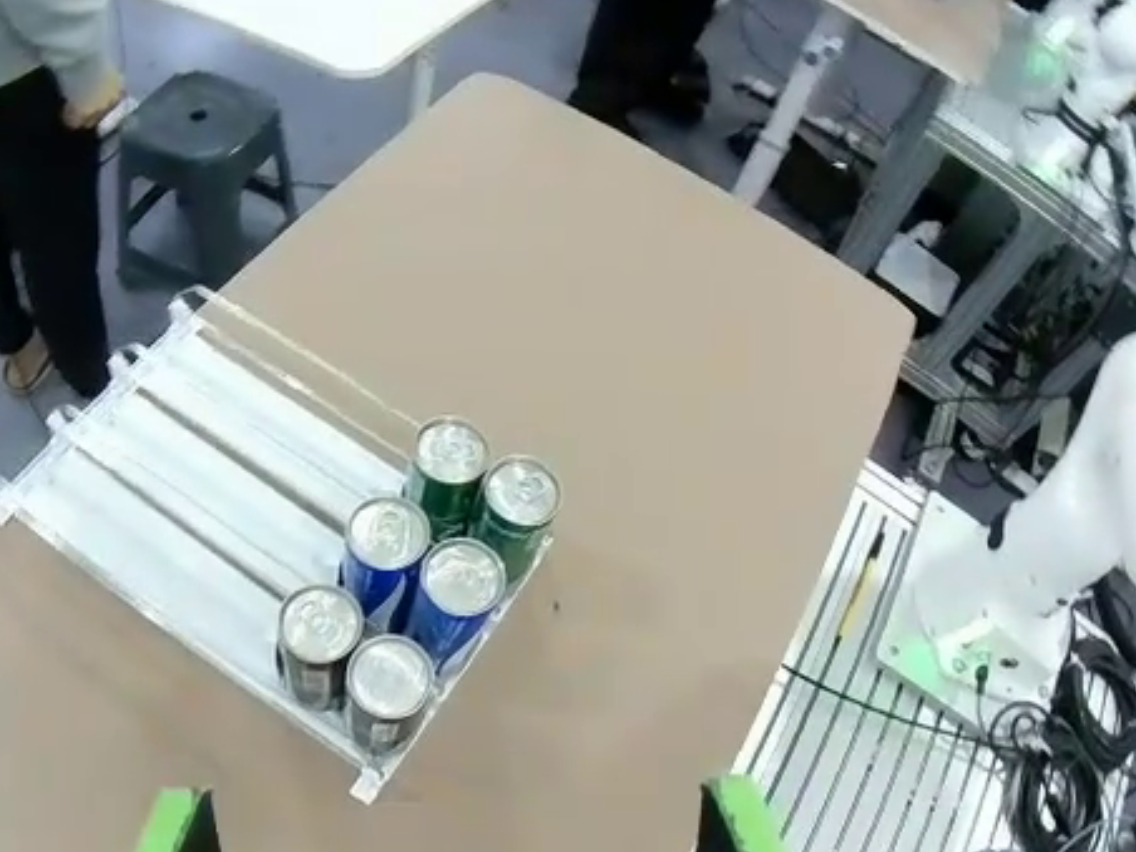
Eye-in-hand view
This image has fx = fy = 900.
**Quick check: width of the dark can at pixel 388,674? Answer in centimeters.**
approximately 5.1 cm

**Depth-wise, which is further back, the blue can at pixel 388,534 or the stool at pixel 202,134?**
the stool

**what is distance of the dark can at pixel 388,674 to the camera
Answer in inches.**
approximately 20.9 in

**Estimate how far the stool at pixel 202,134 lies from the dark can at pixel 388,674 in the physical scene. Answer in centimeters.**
approximately 136.5 cm

